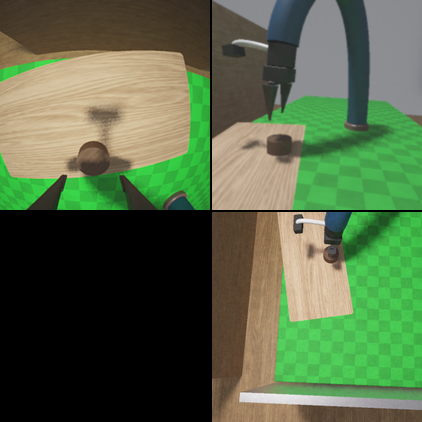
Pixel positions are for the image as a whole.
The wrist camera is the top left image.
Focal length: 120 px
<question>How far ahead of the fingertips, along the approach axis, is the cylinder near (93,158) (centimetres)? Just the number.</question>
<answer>5.3</answer>
